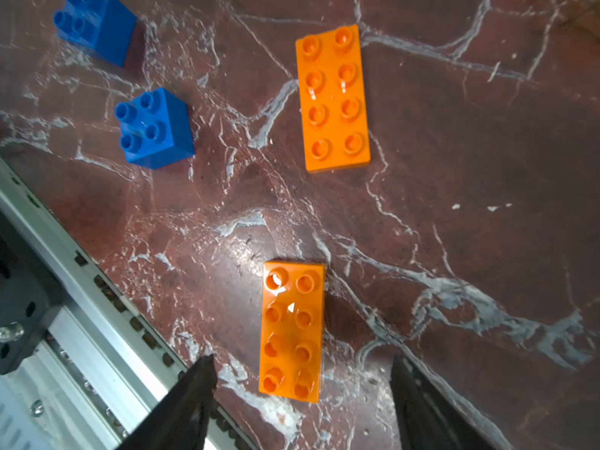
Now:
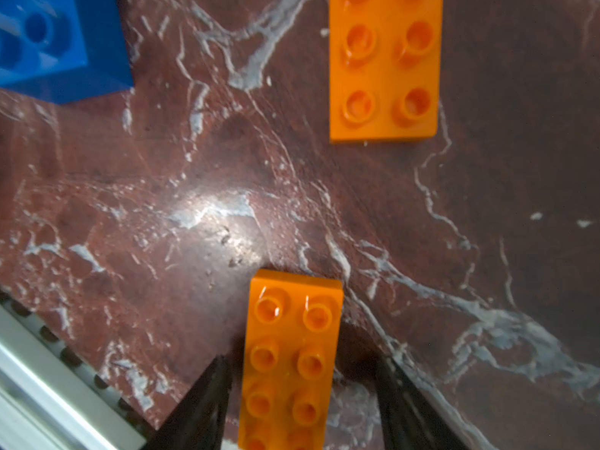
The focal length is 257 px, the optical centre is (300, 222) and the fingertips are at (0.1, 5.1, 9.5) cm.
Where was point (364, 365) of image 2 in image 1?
[348, 328]
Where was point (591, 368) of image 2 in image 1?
[525, 321]
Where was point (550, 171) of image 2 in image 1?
[459, 175]
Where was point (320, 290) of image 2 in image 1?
[307, 267]
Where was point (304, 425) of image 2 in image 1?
[302, 365]
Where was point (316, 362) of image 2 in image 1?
[307, 316]
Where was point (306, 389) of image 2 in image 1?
[301, 337]
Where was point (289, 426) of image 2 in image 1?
[291, 367]
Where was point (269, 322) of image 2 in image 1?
[275, 290]
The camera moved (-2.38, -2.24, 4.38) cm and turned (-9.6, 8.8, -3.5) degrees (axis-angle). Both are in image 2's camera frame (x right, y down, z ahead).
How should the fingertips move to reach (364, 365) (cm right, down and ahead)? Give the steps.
Match in image 1: (348, 328)
Lens distortion: small
Corrected for the turn = (348, 328) rotated by (9.6, -8.8, 3.5) degrees = (302, 281)
Parallax in y = 281 − 365 = -84 px
Pixels from centre = 281 − 222 = 59 px
Depth = (focal length × move down − pixels from centre × move ahead) / parallax = (257 × (-2.24) − 59 × 4.38) / (-84) = (-575.68 − 258.42) / (-84) = -834.1 / (-84) = 9.9 cm
Right of the camera ≈ 2.5 cm
Down from the camera ≈ 5.2 cm
From the fingertips = (right, down, depth) − fingertips = (2.5, 5.2, 9.9) − (0.1, 5.1, 9.5) = (2.4, 0.1, 0.4) cm
Between the fingers? maybe
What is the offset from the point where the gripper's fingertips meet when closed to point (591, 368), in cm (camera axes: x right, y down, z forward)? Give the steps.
Match in image 1: (525, 321)
Lens distortion: small
Corrected for the turn = (525, 321) rotated by (9.6, -8.8, 3.5) degrees = (451, 277)
Parallax in x = 451 − 591 = -140 px
Pixels from centre = 451 − 300 = 151 px
Depth = (focal length × move right − pixels from centre × move ahead) / parallax = (257 × (-2.38) − 151 × 4.38) / (-140) = (-611.66 − 661.38) / (-140) = -1273.04 / (-140) = 9.1 cm
Right of the camera ≈ 10.3 cm
Down from the camera ≈ 4.8 cm
From the fingertips = (right, down, depth) − fingertips = (10.3, 4.8, 9.1) − (0.1, 5.1, 9.5) = (10.2, -0.3, -0.4) cm
Between the fingers? no
